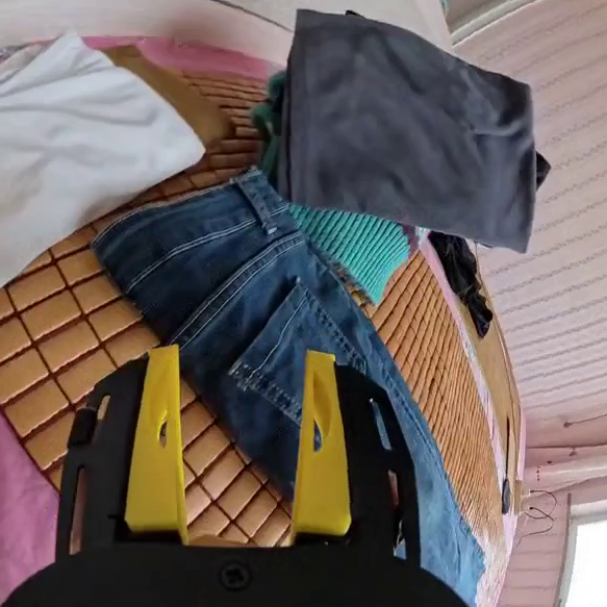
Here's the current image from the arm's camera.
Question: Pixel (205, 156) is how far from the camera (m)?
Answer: 0.357

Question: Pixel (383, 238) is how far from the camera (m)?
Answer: 0.426

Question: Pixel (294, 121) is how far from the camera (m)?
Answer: 0.308

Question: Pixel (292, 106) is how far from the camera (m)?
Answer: 0.299

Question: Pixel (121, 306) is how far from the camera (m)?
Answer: 0.215

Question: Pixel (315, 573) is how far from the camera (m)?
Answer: 0.041

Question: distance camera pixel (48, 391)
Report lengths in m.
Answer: 0.149

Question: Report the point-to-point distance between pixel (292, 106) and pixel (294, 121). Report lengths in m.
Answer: 0.017

